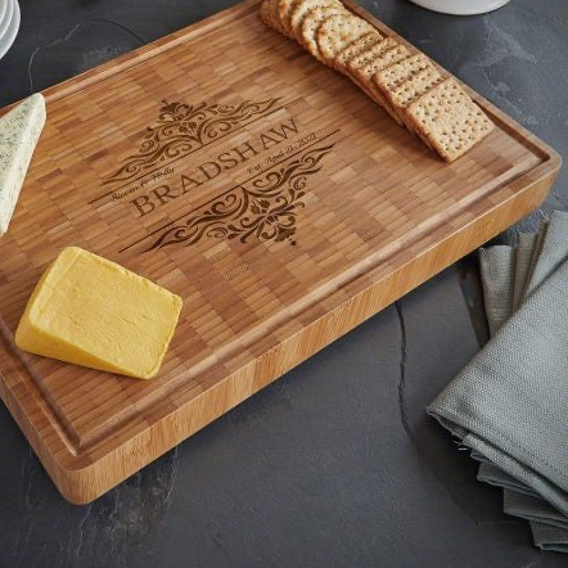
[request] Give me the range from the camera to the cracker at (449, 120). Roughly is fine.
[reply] Around 47 inches.
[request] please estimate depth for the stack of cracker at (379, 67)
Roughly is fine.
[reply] Close to 48 inches.
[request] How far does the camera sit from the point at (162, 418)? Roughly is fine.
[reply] I'd estimate 40 inches.
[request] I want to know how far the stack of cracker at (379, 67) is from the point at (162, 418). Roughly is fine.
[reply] roughly 15 inches
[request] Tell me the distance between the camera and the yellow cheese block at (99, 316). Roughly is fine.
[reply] It's about 41 inches away.
